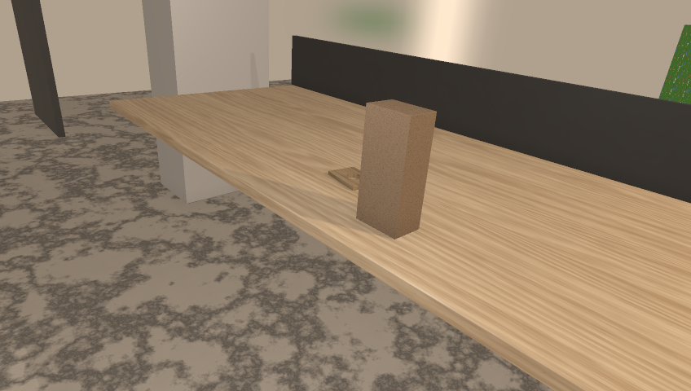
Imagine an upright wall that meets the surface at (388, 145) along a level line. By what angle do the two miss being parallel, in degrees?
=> 0
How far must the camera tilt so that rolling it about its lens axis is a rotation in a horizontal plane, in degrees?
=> 66
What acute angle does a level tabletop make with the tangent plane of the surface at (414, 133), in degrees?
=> 90
